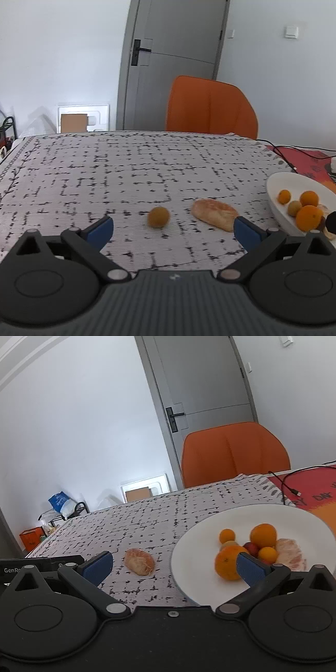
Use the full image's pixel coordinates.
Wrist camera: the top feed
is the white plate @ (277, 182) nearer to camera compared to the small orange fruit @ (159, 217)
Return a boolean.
False
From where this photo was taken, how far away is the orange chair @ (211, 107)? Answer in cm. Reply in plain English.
The estimated depth of the orange chair @ (211, 107) from the camera is 82.1 centimeters.
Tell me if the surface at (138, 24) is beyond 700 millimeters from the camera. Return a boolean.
True
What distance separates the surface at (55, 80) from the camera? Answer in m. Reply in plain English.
The surface at (55, 80) appears at a camera distance of 1.294 meters.
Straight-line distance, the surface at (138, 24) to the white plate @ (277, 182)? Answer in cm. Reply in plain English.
Measured point to point, the surface at (138, 24) and the white plate @ (277, 182) are 159.2 centimeters apart.
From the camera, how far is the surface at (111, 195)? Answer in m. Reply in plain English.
Measured from the camera, the surface at (111, 195) is 0.260 meters away.
